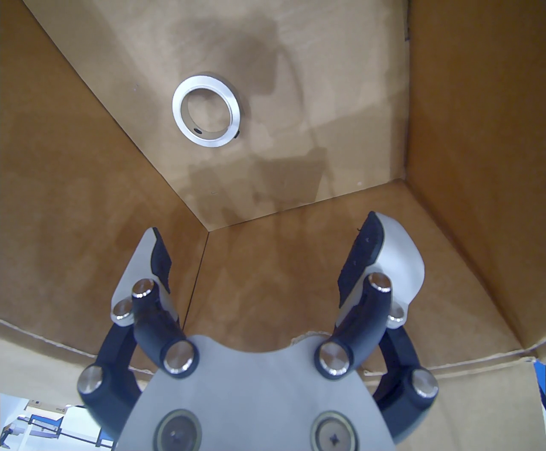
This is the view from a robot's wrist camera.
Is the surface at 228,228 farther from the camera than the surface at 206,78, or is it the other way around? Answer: surface at 228,228
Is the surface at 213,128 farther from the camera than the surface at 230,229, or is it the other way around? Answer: surface at 230,229
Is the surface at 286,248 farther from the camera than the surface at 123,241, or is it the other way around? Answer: surface at 286,248
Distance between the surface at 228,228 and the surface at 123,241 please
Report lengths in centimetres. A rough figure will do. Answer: 11
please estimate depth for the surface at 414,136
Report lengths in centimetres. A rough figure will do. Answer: 15
